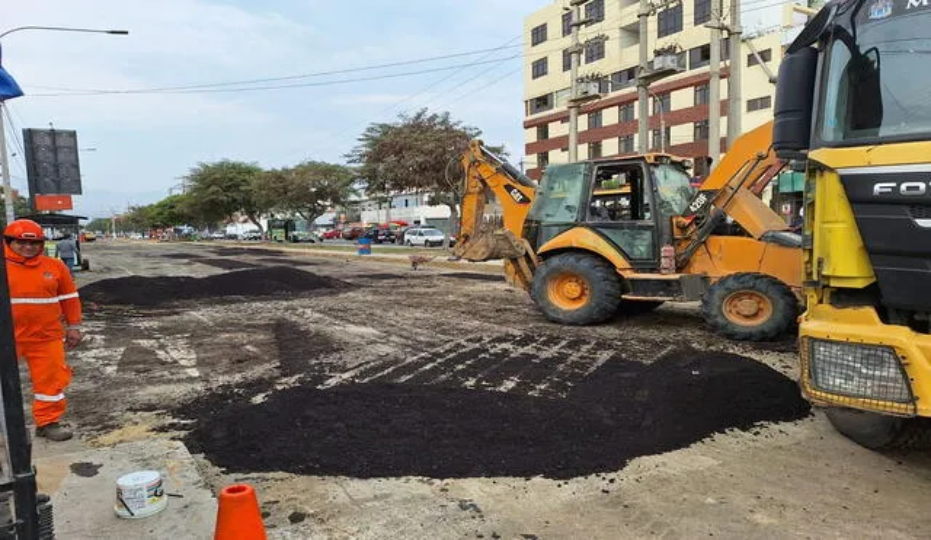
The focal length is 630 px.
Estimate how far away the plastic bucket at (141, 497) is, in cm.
339.1
